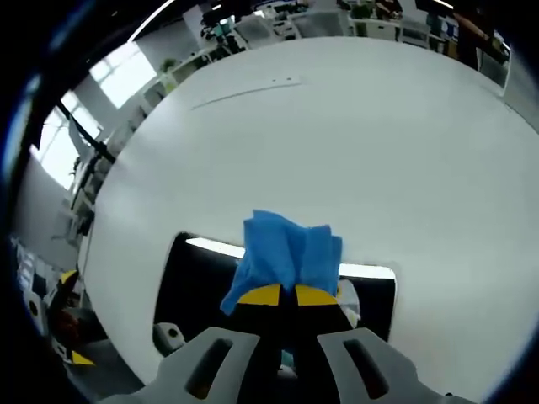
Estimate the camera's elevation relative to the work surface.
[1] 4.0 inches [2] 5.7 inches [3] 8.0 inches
2

